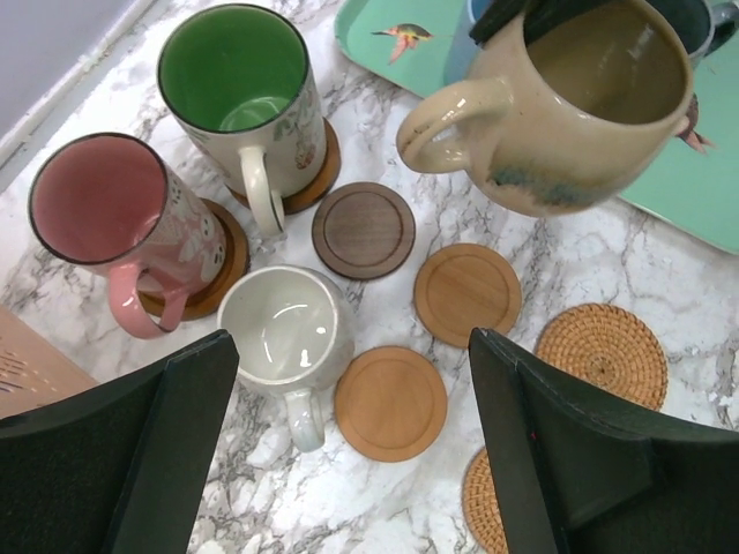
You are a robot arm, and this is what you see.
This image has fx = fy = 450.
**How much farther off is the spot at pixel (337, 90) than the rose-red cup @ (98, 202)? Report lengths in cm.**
Around 12.5cm, I think.

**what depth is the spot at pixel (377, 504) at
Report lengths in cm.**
The depth is 35.0cm.

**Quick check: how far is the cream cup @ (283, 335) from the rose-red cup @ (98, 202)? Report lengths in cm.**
About 16.1cm.

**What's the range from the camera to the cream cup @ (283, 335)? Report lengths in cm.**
I'd estimate 36.4cm.

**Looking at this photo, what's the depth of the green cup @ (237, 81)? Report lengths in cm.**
Maybe 36.8cm.

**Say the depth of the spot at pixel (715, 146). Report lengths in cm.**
Close to 41.1cm.

